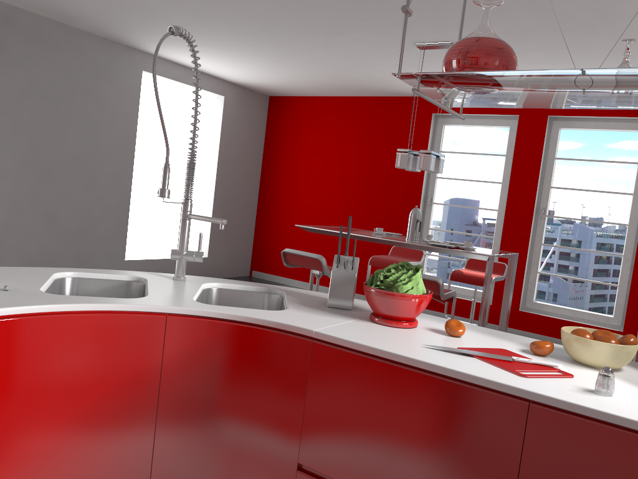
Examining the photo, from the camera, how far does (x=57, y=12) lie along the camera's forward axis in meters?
4.88

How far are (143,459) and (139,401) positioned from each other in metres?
0.18

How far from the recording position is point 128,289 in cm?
210

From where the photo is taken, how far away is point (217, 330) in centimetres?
168

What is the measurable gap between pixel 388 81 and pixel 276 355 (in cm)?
493

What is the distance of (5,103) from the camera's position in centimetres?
490

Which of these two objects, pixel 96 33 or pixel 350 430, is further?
pixel 96 33

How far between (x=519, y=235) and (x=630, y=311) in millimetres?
1297

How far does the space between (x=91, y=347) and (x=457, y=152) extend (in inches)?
219

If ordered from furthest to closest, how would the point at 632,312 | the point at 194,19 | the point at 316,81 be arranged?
the point at 316,81 → the point at 632,312 → the point at 194,19

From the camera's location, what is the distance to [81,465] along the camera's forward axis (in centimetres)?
162

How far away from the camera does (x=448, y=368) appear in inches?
53.8

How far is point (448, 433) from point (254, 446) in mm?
622

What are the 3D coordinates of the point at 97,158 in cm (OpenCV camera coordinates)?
(-230, -84, 574)

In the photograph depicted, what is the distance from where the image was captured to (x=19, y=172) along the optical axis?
508cm

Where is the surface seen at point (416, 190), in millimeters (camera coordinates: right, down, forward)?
(1174, -589, 6653)

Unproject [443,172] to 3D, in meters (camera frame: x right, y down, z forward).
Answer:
(1.49, -0.80, 6.60)

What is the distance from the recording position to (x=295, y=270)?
7.63m

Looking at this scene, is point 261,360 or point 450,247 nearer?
point 261,360

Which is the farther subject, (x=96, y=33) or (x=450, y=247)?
(x=96, y=33)

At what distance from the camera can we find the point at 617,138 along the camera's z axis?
221 inches

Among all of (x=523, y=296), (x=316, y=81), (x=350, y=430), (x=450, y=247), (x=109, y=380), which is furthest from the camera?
(x=316, y=81)

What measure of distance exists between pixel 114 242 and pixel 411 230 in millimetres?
3365
